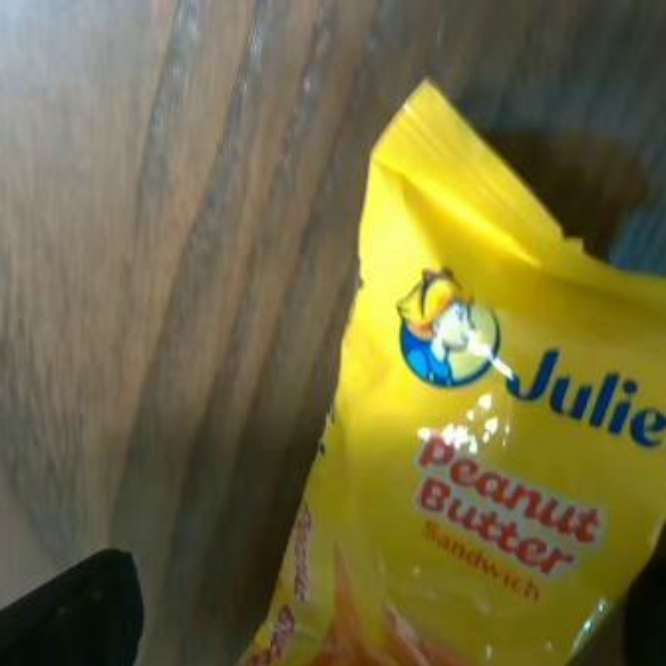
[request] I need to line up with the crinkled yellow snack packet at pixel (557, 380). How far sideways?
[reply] Right 2.2 cm
